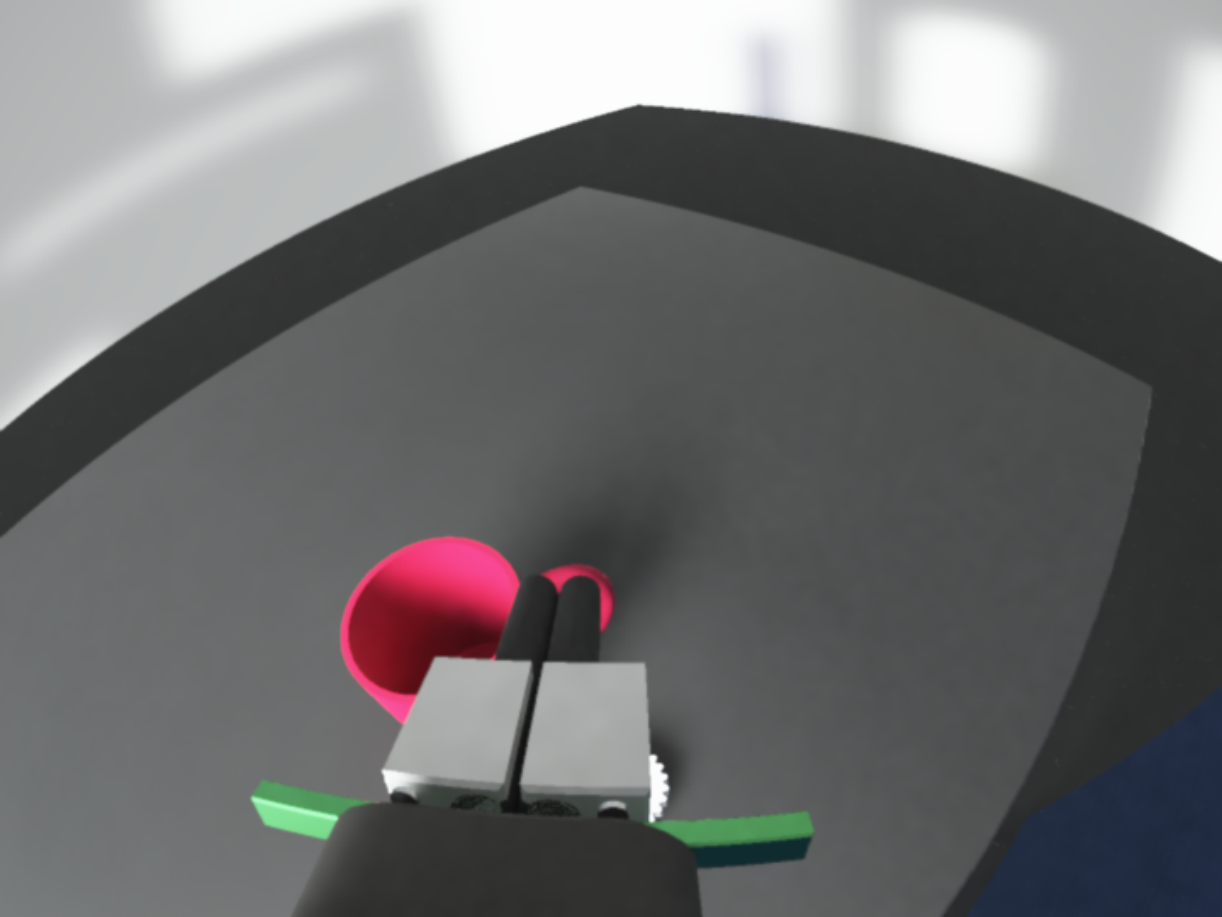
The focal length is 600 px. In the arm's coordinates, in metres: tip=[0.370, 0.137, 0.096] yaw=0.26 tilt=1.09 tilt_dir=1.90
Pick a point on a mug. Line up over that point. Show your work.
Mug: pixel (435, 613)
Where the gripper would land if lowered vertically: (611, 737)
Gap right in the picture ≈ -0.078 m
Gap up in the picture ≈ 0.046 m
Picture right, in the arm's axes = (cos(yaw), sin(yaw)) = (cos(0.26), sin(0.26)) = (0.966, 0.257)
Picture up, in the arm's axes = (-sin(yaw), cos(yaw)) = (-0.257, 0.966)
Move = gap right × picture right + gap up × picture up = -0.078 × (0.966, 0.257) + 0.046 × (-0.257, 0.966) = (-0.087, 0.024) m
Target = tip + move = (0.370, 0.137) + (-0.087, 0.024) = (0.283, 0.161) m
Length of the move = √((-0.087)² + 0.024²) = 0.090 m
Lined up before the move (within 0.02 m)? 0.090 ≥ 0.02, so no
